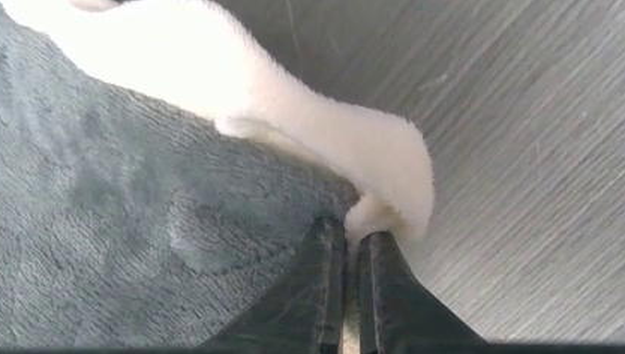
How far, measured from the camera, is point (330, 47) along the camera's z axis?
0.245 meters

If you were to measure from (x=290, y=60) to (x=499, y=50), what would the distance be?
8.0 cm

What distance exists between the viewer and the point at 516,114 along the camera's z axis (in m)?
0.226

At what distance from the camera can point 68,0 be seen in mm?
245

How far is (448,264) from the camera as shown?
24.8 centimetres

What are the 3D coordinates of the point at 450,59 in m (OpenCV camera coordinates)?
(0.050, -0.043, 0.230)

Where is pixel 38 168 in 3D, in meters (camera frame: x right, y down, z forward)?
(-0.109, -0.003, 0.270)

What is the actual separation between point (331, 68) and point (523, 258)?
0.334 feet

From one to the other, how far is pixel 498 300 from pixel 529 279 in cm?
1.5

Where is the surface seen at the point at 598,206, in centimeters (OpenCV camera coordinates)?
(10.2, 1.0, 22.3)

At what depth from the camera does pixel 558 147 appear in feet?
0.734

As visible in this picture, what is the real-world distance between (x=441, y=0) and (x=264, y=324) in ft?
0.554

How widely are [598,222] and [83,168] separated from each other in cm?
19.5

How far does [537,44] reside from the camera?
218 mm

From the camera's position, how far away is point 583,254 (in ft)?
0.751

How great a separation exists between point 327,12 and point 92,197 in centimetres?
11.6

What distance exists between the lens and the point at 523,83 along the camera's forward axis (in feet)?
0.732

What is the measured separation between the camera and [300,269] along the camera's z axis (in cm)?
11.3
